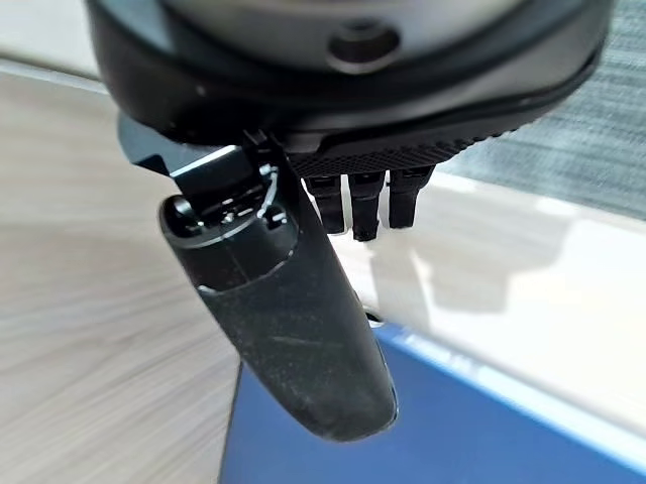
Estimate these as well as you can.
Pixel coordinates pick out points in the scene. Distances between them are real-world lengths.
Prompt: Give an estimate of the distance between pixel (193, 19) and pixel (336, 44).
Response: 0.020m

Prompt: Give an estimate of the distance between pixel (8, 32) and pixel (33, 71).
Response: 0.012m

Prompt: Give an estimate of the distance between pixel (424, 157) and pixel (92, 73).
Response: 0.122m

Prompt: depth check: pixel (92, 73) vs pixel (336, 44), which is farther
Response: Pixel (92, 73)

Prompt: How far is pixel (316, 136) from me, looking through this camera?
Response: 0.060m

Prompt: Please verify whether the lens is less than 0.04m from pixel (424, 157).
Response: No

